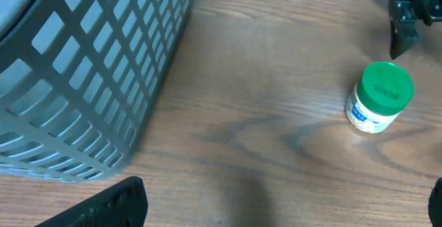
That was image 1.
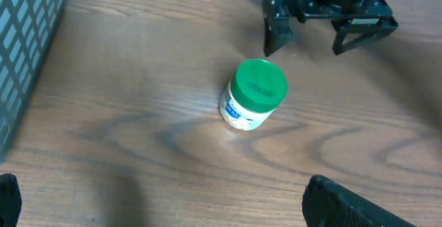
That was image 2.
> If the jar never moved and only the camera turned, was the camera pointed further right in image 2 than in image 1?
yes
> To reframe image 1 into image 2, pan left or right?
right
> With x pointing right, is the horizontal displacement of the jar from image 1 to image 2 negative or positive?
negative
